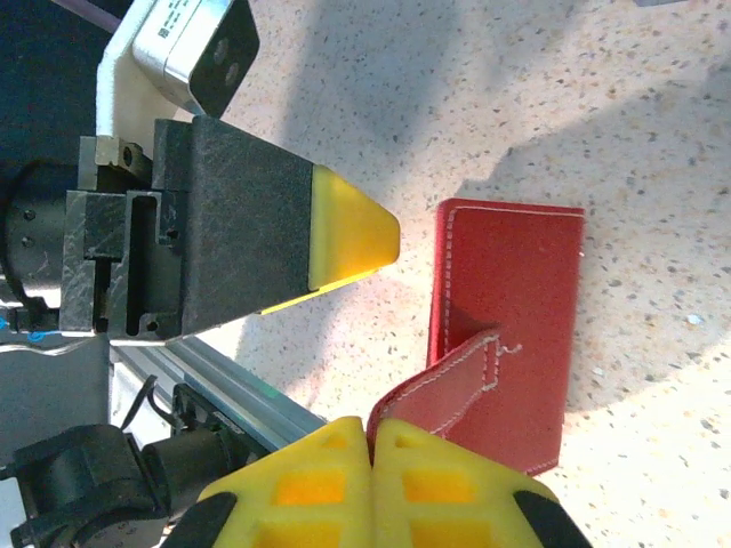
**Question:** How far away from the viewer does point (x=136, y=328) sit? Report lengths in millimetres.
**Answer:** Around 123 mm.

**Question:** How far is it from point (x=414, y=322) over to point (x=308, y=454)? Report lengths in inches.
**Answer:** Roughly 7.3 in in a straight line.

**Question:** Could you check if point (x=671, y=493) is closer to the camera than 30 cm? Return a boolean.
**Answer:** True

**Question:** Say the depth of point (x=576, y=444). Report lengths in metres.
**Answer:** Somewhere near 0.197 m.

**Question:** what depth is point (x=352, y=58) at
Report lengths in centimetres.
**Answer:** It's 28.1 cm away.

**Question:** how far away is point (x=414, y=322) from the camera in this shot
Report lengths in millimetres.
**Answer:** Close to 255 mm.

